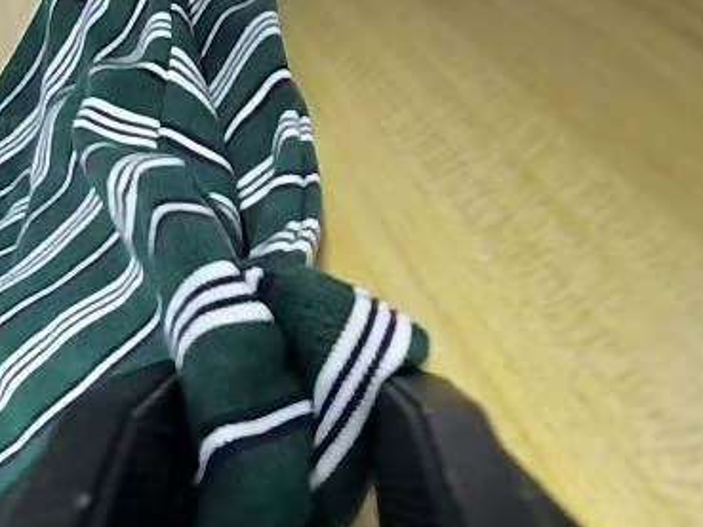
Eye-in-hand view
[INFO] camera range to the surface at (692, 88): 11.9 cm
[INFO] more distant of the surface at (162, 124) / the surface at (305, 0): The surface at (305, 0)
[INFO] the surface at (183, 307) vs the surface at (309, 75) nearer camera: The surface at (183, 307)
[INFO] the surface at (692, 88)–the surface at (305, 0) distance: 11.9 cm
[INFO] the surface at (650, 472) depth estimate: 9.3 cm
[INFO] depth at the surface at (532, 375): 10.5 cm
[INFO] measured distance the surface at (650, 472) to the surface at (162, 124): 13.8 cm
